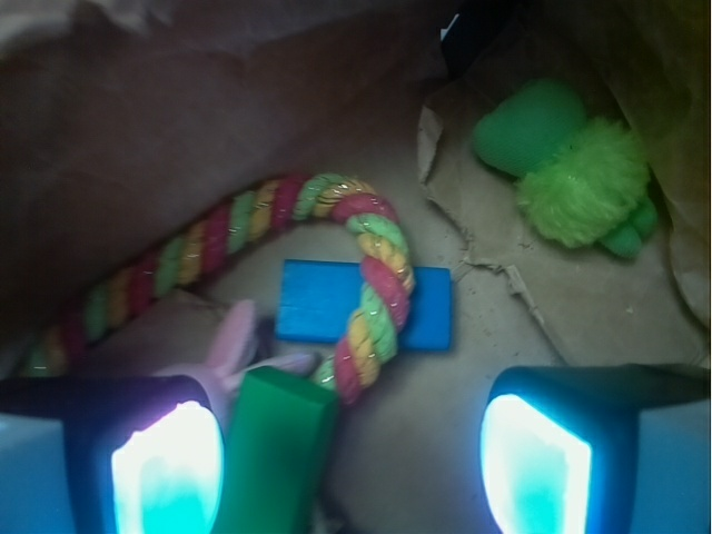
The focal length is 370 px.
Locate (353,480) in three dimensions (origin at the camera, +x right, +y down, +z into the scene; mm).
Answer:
(6, 80, 138)

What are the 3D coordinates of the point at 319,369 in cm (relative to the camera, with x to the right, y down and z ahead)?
(-0.6, 3.4, 12.8)

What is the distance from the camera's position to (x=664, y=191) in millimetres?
118

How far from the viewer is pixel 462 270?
0.15 m

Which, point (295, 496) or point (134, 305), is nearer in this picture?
point (295, 496)

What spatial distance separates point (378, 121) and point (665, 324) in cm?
14.6

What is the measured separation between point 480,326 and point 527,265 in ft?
0.11

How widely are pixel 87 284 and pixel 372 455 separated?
130 mm

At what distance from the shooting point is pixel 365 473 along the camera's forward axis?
5.45 inches

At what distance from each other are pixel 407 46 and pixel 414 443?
15.6 centimetres

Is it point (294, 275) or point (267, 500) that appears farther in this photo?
point (294, 275)

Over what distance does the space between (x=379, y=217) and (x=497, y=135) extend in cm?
5.6

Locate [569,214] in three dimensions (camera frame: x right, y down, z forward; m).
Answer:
(0.083, -0.021, 0.128)

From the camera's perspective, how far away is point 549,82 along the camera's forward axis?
12.6 cm

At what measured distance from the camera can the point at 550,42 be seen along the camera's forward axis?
5.07 inches

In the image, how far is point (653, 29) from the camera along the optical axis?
0.304 ft

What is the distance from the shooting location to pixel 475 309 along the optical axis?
0.494 ft

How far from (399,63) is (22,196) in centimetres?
14.4

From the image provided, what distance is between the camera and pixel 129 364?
144 mm

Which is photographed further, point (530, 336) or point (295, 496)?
point (530, 336)

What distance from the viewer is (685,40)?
0.09 meters
